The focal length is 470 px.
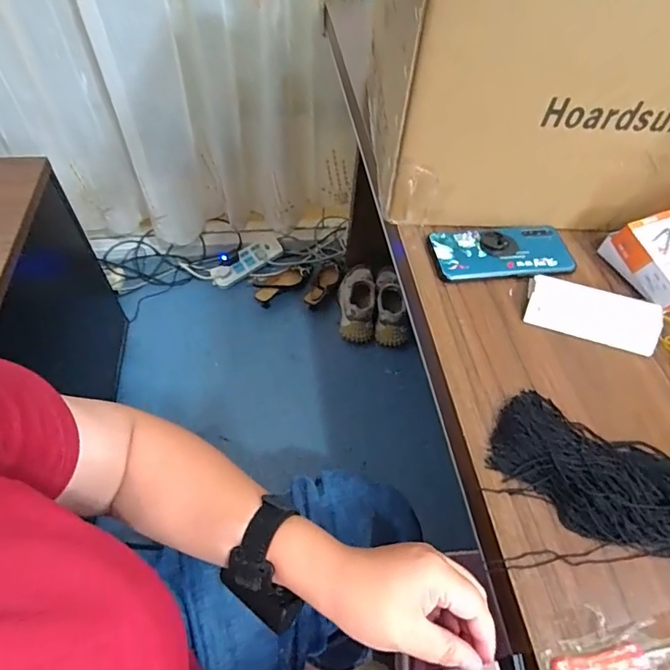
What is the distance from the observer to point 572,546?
360 mm

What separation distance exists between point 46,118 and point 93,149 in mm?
120

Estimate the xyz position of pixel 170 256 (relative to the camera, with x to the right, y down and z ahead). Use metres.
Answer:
(-0.531, -0.252, 1.499)

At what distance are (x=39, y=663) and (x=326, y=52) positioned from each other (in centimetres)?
123.4

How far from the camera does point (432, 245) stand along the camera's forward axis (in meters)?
0.53

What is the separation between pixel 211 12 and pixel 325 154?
43.7cm

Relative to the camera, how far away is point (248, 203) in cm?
148.9

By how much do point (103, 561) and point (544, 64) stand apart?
0.50 meters

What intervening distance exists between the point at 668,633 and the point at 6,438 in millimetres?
442

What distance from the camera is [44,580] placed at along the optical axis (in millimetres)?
205

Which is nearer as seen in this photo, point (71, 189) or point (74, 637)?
point (74, 637)

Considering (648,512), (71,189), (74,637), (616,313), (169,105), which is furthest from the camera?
(71,189)

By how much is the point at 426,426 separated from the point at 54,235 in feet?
3.10

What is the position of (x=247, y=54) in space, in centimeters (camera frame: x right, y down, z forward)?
(-21.6, -69.1, 114.7)

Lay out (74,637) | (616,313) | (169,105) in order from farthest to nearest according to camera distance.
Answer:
(169,105) > (616,313) > (74,637)

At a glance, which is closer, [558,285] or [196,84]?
[558,285]

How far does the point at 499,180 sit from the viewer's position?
52.1 centimetres

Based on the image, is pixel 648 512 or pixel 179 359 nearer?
pixel 648 512

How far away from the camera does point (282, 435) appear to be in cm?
123.6

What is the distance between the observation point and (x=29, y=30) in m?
0.99

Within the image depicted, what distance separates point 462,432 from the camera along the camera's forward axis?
0.42m

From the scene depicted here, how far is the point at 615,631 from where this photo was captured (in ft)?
1.07

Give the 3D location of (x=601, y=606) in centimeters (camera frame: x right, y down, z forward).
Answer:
(19.3, 19.6, 33.7)
